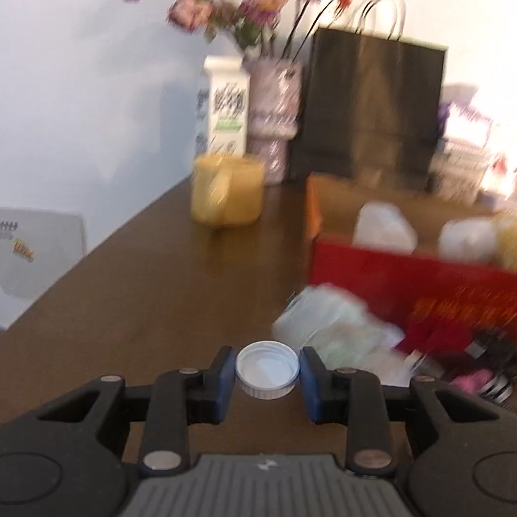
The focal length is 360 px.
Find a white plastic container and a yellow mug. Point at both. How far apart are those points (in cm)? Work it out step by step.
White plastic container: at (224, 91), depth ≈ 56.2 cm
Yellow mug: at (227, 184), depth ≈ 40.9 cm
Gap in the image plane ≈ 20.8 cm
Depth gap = 56.2 - 40.9 = 15.3 cm
Total distance = √(gap in the image plane² + depth gap²) = √(20.8² + 15.3²) = 25.8 cm
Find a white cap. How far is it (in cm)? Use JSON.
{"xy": [266, 366], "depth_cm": 13.2}
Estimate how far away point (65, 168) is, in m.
0.831
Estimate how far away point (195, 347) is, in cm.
24.9
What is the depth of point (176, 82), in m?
0.719
